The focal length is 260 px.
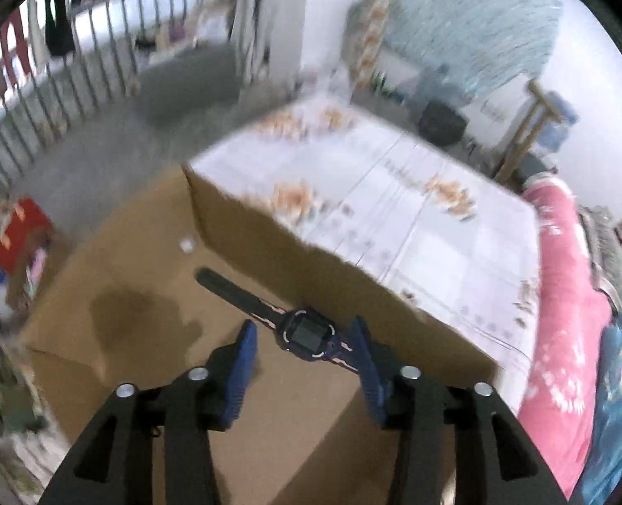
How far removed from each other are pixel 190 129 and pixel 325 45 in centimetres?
108.9

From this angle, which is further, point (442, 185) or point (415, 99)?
point (415, 99)

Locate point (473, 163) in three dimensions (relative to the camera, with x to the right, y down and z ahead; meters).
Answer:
(1.019, -0.563, 1.295)

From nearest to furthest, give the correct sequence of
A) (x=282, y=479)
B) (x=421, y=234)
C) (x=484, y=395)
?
(x=484, y=395) < (x=282, y=479) < (x=421, y=234)

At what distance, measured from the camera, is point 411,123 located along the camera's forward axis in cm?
143.0

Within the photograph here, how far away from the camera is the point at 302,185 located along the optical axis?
1.160ft

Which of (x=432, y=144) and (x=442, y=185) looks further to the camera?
(x=432, y=144)

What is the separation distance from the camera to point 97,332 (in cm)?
16.9

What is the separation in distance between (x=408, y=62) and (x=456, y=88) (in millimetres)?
383

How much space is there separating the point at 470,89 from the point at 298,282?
1861 millimetres

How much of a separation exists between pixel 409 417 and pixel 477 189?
1.631ft

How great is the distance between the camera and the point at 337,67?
1.370 meters

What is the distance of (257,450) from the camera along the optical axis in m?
0.177

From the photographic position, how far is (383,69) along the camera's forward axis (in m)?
1.485

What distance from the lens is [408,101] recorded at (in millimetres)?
1531

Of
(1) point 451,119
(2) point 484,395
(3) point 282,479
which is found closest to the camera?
(2) point 484,395

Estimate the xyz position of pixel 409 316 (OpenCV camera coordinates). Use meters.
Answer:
(0.065, 0.041, 0.155)

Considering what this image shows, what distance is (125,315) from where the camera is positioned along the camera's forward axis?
19.9 cm

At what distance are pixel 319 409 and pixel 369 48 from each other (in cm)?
193.1

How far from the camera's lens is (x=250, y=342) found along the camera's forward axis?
9.9 centimetres

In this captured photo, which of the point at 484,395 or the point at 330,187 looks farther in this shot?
the point at 330,187

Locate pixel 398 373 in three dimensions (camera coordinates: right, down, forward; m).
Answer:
(0.031, 0.041, 0.078)

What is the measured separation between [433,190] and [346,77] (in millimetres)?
1427
